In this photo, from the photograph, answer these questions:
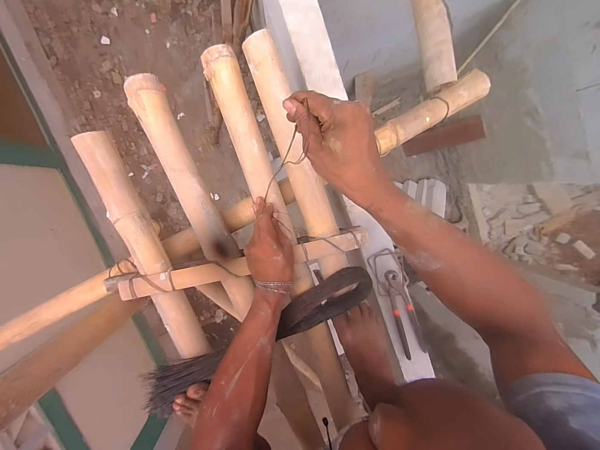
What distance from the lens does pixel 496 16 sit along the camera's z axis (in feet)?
4.98

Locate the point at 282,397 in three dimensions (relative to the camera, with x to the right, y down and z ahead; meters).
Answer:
(-0.035, 0.350, 0.570)

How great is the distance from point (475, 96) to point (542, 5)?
137.5 centimetres

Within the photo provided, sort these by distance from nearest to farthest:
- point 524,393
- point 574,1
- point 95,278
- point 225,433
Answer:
point 524,393 < point 225,433 < point 95,278 < point 574,1

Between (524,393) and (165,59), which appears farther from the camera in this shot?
(165,59)

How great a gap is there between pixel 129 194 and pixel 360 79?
181.0 centimetres

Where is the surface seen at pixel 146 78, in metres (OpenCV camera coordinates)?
(-0.258, -0.246, 0.470)

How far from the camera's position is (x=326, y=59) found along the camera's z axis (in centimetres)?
57.5

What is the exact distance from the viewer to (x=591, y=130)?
1327 mm

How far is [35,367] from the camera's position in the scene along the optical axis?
1.121ft

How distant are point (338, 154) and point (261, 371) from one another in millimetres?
318

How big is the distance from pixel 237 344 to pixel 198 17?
8.952ft

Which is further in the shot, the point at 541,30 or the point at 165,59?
the point at 165,59

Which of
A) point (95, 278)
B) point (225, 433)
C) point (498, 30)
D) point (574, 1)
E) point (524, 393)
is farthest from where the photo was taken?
point (498, 30)

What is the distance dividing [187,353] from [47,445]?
179.7 cm

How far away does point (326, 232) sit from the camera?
0.52 metres

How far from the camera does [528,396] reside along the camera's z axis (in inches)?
9.79

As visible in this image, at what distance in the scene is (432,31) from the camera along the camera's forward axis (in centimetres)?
52.5

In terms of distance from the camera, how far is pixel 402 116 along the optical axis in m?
0.56

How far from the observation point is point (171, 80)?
244.2 centimetres

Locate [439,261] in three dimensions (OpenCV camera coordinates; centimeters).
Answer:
(15.6, 4.1, 31.5)

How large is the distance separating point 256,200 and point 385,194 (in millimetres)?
264

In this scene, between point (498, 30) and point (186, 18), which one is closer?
point (498, 30)
